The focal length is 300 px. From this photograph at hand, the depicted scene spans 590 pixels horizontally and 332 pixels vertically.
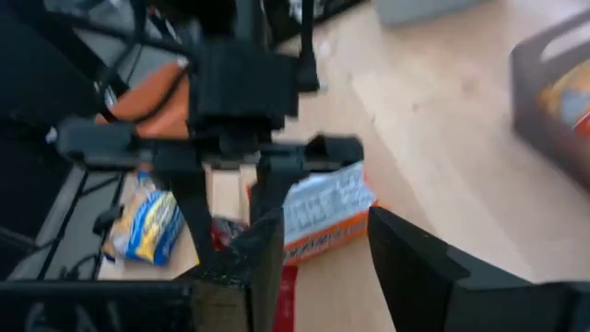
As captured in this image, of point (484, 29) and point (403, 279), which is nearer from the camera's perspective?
point (403, 279)

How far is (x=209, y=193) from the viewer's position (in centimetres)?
41.5

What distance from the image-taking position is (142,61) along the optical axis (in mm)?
3512

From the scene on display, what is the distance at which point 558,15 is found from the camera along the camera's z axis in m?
0.354

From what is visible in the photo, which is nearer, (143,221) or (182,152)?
(182,152)

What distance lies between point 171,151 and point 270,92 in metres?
0.072

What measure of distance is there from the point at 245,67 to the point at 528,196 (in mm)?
256

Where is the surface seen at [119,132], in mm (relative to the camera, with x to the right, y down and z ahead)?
(-96, -20, 161)

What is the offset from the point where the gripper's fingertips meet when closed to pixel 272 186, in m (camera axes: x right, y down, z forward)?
(-0.025, -0.007, 0.082)

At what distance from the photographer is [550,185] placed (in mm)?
247

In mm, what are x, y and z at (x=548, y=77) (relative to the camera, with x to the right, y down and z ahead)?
(228, -83, 266)

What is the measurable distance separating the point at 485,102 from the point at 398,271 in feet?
1.040

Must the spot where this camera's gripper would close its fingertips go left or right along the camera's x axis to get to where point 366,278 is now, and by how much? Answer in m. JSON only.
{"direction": "right", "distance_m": 0.052}

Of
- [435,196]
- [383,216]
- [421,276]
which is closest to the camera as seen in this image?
[421,276]

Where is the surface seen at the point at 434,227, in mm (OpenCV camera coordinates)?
(125, 53, 266)

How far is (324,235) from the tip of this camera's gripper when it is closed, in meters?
0.175

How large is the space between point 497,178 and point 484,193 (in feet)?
0.063

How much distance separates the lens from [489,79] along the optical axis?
13.29 inches

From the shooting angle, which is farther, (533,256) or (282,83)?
(533,256)

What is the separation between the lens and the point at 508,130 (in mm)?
292

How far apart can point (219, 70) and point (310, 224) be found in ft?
0.591

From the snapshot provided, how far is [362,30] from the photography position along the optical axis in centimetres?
50.6

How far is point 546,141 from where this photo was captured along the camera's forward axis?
24.7 cm

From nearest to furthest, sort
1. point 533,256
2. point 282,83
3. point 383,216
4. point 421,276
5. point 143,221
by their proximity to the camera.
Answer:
point 421,276 → point 383,216 → point 282,83 → point 533,256 → point 143,221

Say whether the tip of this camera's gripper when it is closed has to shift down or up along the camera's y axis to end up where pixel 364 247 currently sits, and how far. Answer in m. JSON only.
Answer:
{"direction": "down", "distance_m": 0.056}

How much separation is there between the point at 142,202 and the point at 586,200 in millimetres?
476

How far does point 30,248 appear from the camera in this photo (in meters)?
2.085
